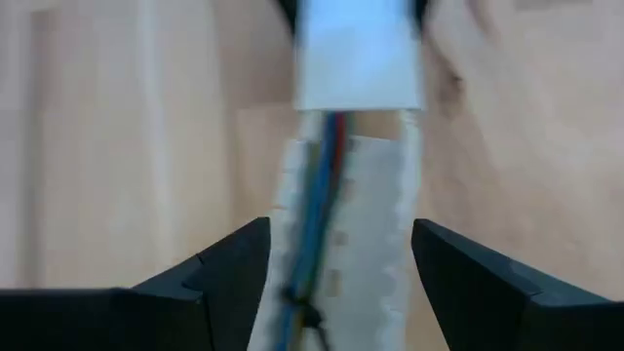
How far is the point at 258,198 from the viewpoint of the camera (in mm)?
178

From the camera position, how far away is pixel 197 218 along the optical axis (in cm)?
17.8

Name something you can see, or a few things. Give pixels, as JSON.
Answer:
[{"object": "cables", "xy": [314, 211]}]

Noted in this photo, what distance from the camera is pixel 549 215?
0.164 m

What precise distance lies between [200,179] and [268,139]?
4.6cm

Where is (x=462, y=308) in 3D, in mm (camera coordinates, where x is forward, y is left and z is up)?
(75, -35, -31)

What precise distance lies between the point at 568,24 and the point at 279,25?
7.01 inches

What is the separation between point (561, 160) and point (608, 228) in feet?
0.134

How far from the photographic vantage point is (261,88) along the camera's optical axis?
0.639ft

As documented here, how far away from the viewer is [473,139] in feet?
0.580

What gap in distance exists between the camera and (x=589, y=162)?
0.170 m

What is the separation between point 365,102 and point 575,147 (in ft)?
0.413

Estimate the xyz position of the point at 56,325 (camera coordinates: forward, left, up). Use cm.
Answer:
(3.7, 3.1, -1.8)

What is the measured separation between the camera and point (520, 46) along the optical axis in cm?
18.8

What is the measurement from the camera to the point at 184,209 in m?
0.180

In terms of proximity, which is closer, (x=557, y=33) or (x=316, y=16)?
(x=316, y=16)
